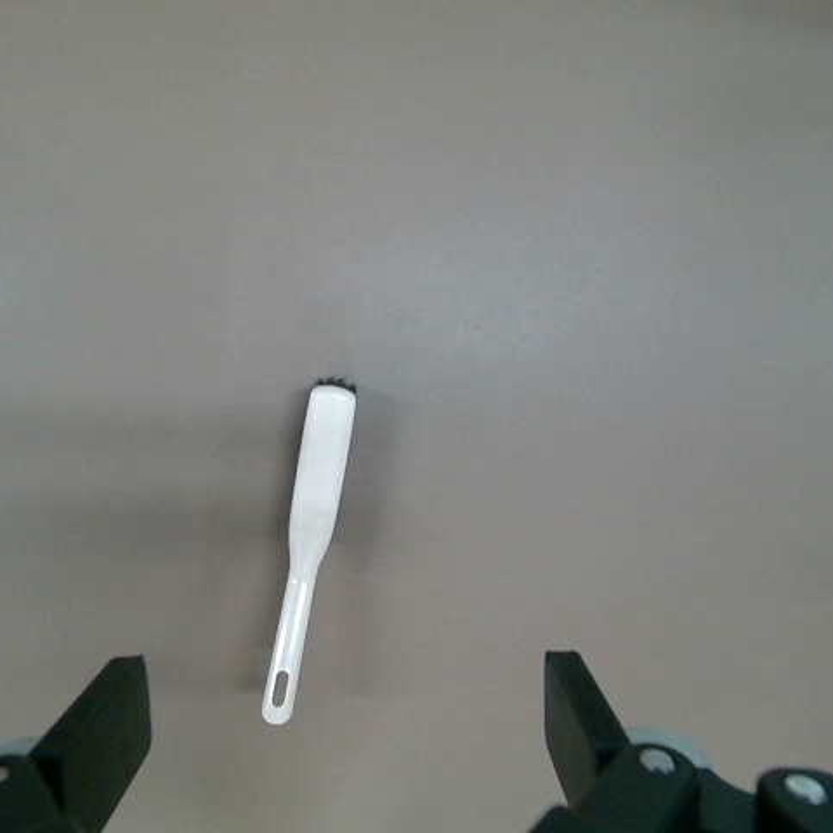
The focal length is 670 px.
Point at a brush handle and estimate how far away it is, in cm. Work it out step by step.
Position in the image: (301, 589)
Opposite edges: (274, 724), (301, 576)
Size in the image = sqrt((301 - 274)^2 + (724 - 576)^2) = 150 px
Real size ≈ 12.0 cm
Depth = focal length * real size / size in the image = 670 * 12.0 / 150 = 53.6 cm
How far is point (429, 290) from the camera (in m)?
0.591
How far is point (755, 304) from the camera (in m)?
0.604
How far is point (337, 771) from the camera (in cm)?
62.9
